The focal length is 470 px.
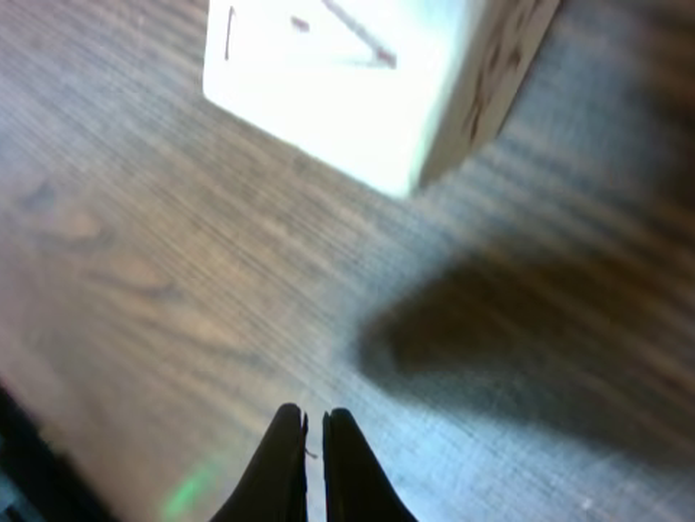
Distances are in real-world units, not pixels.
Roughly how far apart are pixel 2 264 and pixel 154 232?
5.02 inches

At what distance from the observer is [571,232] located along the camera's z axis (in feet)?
0.226

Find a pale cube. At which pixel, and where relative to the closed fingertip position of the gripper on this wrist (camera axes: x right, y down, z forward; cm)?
[361,73], offset (0.6, -5.3, -4.9)

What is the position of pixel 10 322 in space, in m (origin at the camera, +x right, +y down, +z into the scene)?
(-0.170, 0.031, 0.228)

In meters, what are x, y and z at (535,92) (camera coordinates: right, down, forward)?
(0.025, -0.023, 0.064)

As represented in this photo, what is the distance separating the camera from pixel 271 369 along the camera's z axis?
0.121 meters

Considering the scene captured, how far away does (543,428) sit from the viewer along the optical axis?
0.276 ft

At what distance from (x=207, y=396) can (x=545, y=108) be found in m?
0.125

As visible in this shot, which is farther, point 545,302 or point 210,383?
point 210,383

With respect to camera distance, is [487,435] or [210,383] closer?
[487,435]

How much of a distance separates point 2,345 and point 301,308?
235mm

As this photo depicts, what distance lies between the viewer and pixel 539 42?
6.1 centimetres

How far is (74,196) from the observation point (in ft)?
0.471

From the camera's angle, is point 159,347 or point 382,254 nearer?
point 382,254

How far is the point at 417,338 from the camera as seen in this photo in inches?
3.61

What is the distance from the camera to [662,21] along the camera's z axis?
0.180 feet

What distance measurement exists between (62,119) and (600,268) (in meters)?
0.139

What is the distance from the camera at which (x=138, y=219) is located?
0.421 ft
